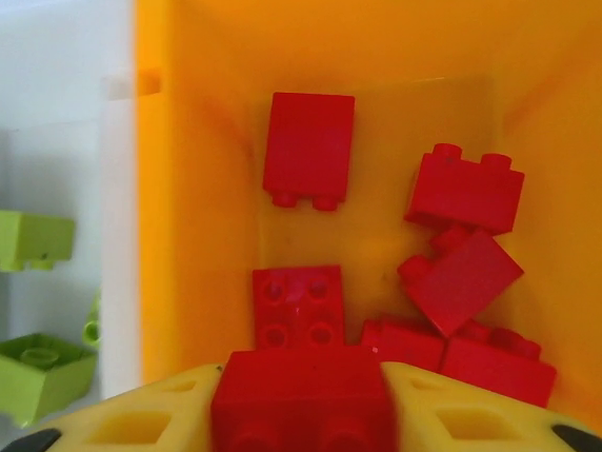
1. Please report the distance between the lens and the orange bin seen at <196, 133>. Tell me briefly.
11.4 centimeters.
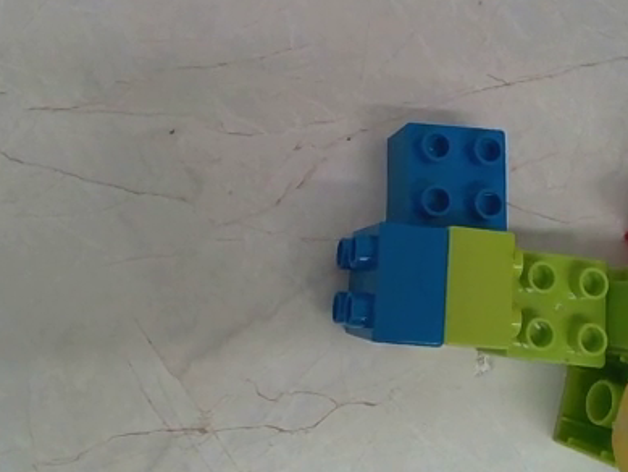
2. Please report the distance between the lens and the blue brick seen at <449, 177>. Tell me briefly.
18.7 centimeters.
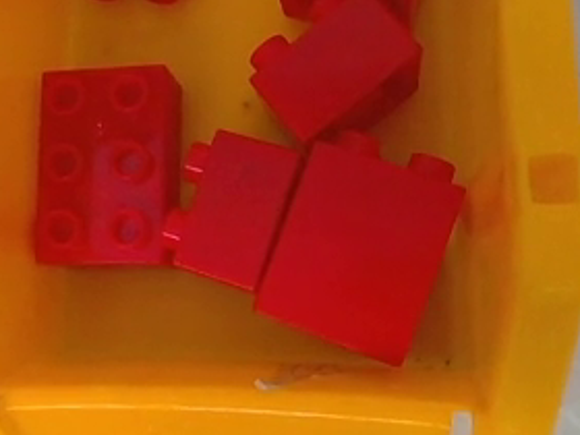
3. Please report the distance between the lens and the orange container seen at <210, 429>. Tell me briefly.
16.4 centimeters.
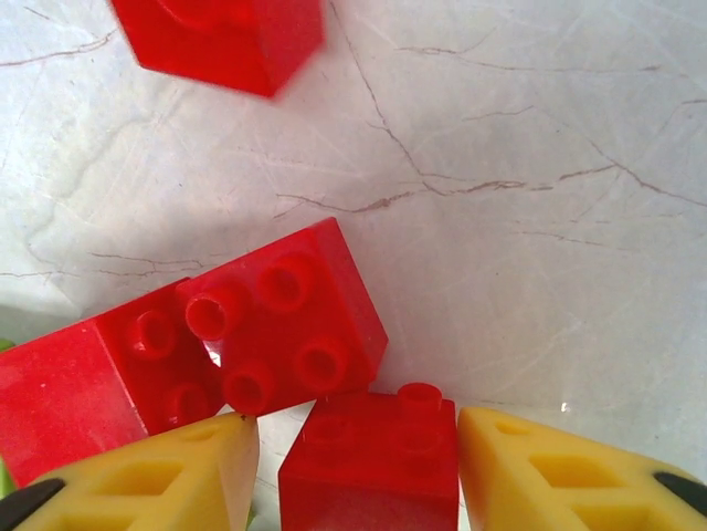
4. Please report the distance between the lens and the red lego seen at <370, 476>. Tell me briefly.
7.6 centimeters.
